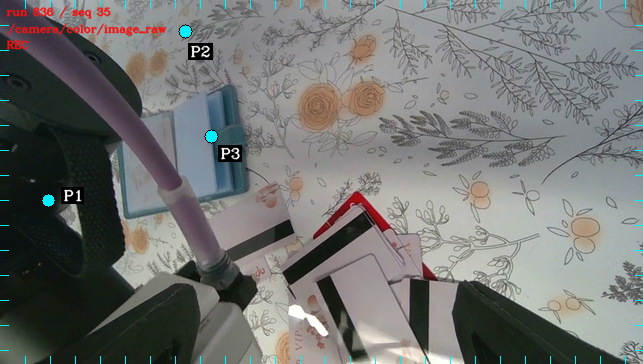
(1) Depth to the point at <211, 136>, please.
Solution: 29.5 centimeters
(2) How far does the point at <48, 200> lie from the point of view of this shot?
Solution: 12.3 centimeters
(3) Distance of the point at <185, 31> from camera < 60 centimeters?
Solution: Yes
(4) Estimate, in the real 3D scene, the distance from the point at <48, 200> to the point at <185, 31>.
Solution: 28.3 centimeters
